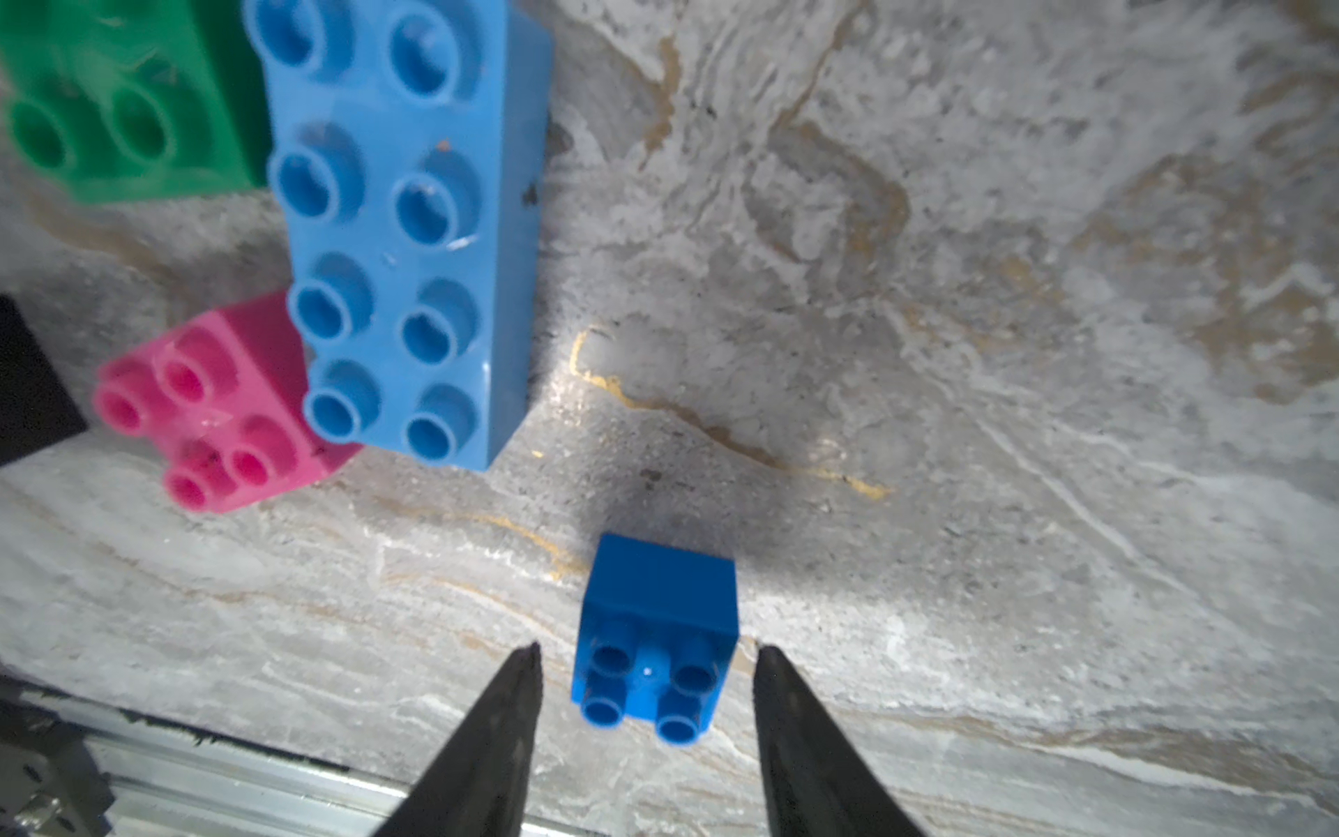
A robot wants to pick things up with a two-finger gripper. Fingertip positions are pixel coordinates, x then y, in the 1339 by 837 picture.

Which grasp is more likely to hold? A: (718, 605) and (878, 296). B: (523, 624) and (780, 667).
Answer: B

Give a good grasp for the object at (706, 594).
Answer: [[540, 589], [771, 638]]

